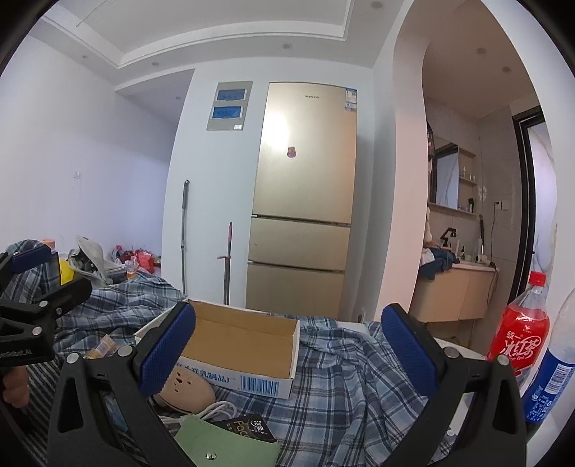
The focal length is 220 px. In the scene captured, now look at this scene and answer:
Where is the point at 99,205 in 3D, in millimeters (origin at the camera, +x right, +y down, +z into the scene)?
(-2351, -435, 2001)

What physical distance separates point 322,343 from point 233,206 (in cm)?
144.3

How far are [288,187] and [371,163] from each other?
86.9 centimetres

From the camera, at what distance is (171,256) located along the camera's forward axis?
5.719 feet

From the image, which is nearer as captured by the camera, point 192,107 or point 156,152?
point 192,107

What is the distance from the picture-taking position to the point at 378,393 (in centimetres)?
22.4

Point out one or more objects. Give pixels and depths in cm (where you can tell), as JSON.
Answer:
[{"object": "white table", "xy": [464, 354]}, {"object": "rumpled blue plaid flannel shirt", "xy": [345, 388], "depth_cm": 26.2}, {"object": "red tea bottle", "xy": [519, 336]}]

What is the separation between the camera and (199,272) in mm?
1738

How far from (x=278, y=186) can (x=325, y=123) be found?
1.456 feet

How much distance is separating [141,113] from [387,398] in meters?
3.674

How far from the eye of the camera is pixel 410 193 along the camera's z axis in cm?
114.1

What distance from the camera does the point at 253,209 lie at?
114.4 centimetres

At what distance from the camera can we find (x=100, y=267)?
40.5 centimetres

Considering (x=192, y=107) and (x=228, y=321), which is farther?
(x=192, y=107)

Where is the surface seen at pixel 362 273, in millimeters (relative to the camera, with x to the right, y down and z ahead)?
(583, 258, 1617)

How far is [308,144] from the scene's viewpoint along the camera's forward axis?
3.581 feet

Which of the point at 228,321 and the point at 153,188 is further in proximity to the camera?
the point at 153,188

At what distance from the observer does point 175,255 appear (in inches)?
68.47
